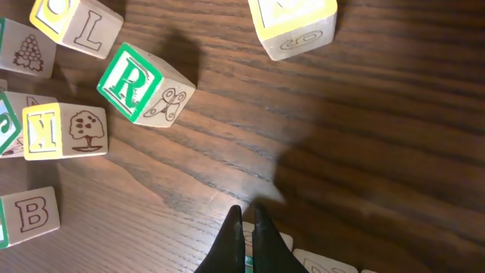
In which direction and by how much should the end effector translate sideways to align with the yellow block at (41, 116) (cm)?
11 cm left, roughly.
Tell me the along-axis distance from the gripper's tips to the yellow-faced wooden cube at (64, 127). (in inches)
Around 2 in to go.
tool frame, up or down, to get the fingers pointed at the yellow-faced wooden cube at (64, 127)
It's up in the gripper's frame.
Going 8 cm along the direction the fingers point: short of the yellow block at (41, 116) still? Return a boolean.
False
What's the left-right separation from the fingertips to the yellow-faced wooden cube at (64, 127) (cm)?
9 cm left, approximately.
